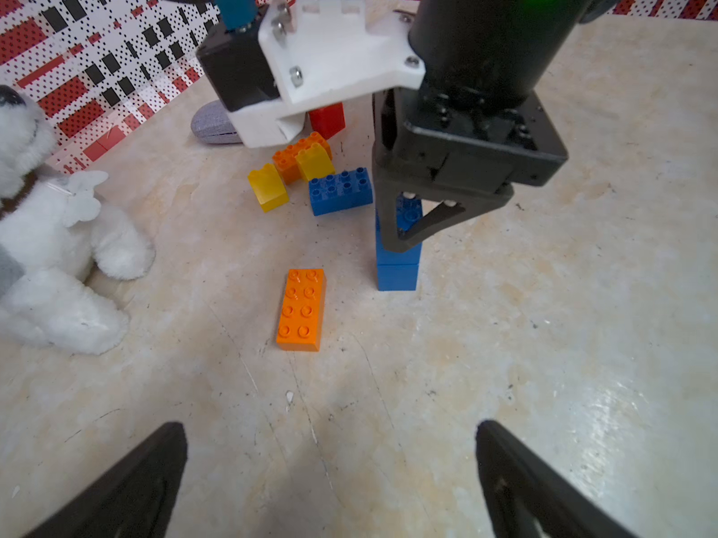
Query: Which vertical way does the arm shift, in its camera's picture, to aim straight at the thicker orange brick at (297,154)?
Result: Up
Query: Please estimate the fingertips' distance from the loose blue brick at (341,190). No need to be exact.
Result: 24 cm
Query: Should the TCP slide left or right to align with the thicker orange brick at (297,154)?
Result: Left
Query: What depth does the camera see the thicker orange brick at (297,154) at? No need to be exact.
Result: 33 cm
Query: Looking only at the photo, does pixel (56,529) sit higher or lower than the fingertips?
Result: Lower
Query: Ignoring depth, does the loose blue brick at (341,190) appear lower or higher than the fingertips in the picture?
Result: Higher
